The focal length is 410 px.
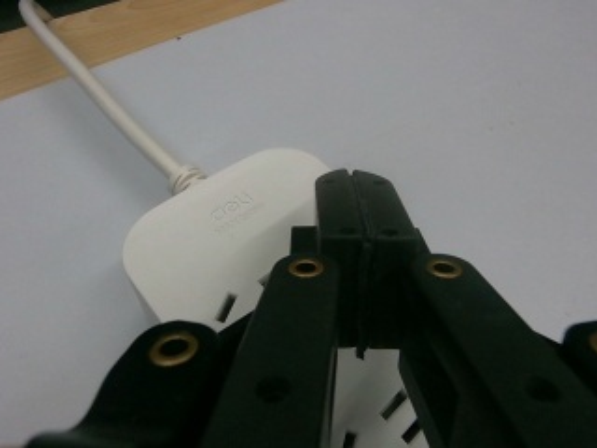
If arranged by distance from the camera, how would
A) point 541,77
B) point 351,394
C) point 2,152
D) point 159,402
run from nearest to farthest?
point 159,402 < point 351,394 < point 2,152 < point 541,77

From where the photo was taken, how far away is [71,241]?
0.487 feet

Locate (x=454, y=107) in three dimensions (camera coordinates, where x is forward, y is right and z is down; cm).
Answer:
(20.5, 8.1, -6.1)

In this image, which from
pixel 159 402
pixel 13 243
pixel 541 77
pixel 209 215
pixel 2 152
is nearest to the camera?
pixel 159 402

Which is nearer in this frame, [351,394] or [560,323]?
[351,394]

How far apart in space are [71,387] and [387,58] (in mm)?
212

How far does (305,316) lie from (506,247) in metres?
0.12

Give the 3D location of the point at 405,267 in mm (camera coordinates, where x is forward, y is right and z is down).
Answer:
(81, 22, 9)

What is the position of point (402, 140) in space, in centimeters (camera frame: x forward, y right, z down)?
(18.8, 4.9, -3.9)

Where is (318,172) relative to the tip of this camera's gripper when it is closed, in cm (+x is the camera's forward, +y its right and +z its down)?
(2.3, -0.4, -1.2)

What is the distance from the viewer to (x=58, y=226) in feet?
0.50

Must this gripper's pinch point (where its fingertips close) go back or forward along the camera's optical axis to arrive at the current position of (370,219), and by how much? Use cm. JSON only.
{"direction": "back", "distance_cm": 1.9}

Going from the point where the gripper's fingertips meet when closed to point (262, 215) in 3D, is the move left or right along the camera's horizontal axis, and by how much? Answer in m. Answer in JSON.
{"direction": "left", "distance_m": 0.021}

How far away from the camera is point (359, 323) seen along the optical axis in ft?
0.28

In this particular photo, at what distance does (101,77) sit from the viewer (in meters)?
0.20

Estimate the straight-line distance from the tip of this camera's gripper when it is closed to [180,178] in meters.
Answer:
0.06

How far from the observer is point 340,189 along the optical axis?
0.10 meters

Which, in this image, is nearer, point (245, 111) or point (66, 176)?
point (66, 176)

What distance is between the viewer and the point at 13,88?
220mm

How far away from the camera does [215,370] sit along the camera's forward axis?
6.1 centimetres

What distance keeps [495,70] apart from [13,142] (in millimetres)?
245

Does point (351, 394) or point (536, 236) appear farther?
point (536, 236)

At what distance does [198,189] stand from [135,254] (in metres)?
0.03

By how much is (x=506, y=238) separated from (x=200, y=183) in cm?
11.9

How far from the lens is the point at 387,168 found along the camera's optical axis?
177 millimetres

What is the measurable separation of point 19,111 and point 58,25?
0.11 metres

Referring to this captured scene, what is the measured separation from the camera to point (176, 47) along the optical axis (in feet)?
0.73
